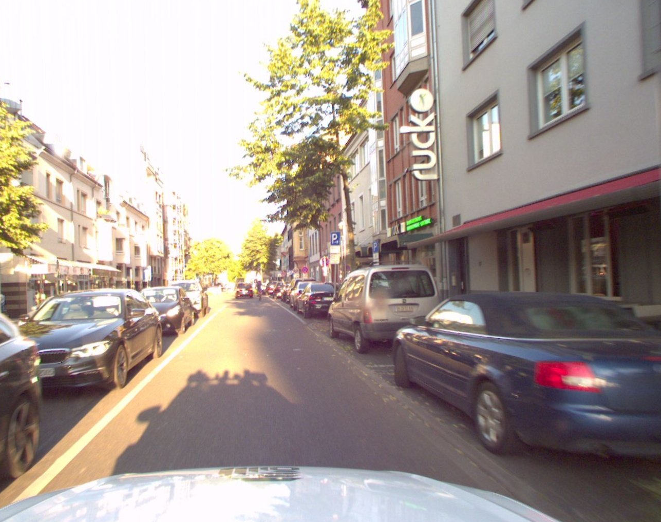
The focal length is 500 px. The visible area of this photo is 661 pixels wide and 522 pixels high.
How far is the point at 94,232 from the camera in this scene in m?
39.9

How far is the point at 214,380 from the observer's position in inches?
298

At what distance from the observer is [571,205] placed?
26.2 ft

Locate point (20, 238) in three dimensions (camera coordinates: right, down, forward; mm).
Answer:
(-11453, -842, 16880)

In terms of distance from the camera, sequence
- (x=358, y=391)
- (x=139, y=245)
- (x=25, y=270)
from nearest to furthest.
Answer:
(x=358, y=391) < (x=25, y=270) < (x=139, y=245)

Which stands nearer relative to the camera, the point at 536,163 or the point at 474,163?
the point at 536,163

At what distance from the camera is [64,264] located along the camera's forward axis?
30.8 meters

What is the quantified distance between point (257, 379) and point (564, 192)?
7.64 metres

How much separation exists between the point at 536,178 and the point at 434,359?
8.11 meters

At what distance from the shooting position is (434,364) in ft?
19.2

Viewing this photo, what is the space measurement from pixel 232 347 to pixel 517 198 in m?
7.95

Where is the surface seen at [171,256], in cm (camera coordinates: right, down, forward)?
(-2491, -66, 7476)

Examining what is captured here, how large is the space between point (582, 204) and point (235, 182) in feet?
35.7

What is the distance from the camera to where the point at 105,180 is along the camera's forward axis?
150ft

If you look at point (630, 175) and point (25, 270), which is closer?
point (630, 175)

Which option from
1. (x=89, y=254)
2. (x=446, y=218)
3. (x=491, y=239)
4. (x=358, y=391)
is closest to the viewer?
(x=358, y=391)

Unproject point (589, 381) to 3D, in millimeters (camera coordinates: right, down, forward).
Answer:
(1830, 866, 3911)

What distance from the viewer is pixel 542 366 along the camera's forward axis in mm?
4156

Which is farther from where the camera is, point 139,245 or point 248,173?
point 139,245

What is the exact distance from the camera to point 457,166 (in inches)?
662

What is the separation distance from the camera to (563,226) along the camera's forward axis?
38.3ft

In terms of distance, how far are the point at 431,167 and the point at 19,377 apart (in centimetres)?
1602

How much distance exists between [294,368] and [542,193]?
7.33 meters
